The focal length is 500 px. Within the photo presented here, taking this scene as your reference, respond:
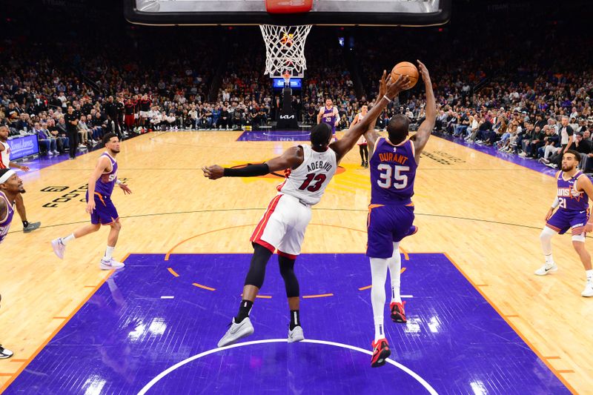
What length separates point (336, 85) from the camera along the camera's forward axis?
29594 millimetres

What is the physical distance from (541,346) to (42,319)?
4687 mm

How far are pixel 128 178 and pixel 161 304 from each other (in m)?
7.62

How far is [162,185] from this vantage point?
1141 cm

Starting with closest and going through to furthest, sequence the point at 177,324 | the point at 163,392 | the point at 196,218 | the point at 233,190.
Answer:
the point at 163,392
the point at 177,324
the point at 196,218
the point at 233,190

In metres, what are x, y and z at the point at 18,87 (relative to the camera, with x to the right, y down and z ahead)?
(-11.38, -4.50, 20.55)

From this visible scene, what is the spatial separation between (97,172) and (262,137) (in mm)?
15241

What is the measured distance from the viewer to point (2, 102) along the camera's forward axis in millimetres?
17250

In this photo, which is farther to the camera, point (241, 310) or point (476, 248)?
point (476, 248)

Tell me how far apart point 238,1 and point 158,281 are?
9.51m

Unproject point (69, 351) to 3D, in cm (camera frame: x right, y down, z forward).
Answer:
(-195, 132, 430)

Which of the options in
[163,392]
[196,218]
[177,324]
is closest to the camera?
[163,392]

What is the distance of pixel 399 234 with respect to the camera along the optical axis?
4273 mm

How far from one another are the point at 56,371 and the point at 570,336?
4.49 meters

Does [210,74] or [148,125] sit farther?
[210,74]

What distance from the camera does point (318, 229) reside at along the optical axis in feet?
26.3

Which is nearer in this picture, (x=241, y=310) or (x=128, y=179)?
(x=241, y=310)

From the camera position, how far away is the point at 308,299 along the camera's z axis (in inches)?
213

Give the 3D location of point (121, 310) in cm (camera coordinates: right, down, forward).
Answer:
(-178, 115, 511)

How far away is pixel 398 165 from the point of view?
4129 mm

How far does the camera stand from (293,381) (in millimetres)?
3877

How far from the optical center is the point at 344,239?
24.7ft

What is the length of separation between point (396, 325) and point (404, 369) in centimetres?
81
